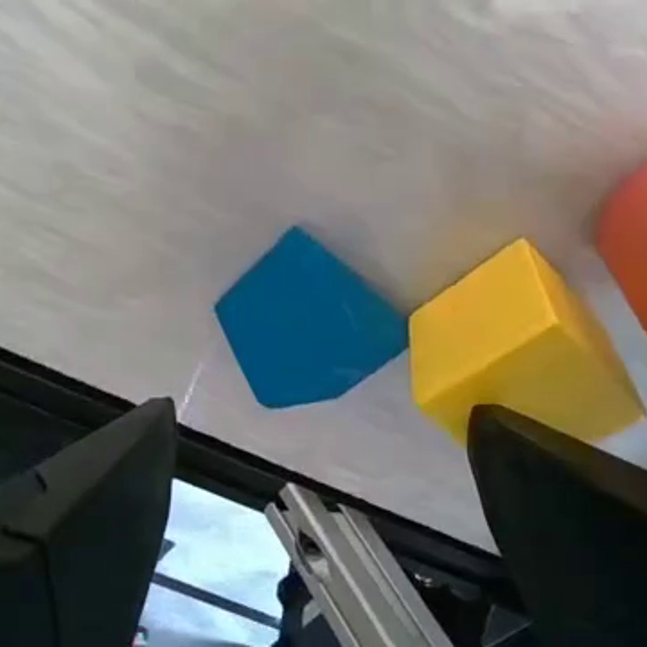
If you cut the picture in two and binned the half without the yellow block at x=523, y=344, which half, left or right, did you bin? Left
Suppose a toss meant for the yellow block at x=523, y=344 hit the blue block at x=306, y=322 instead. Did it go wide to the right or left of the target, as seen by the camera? Left
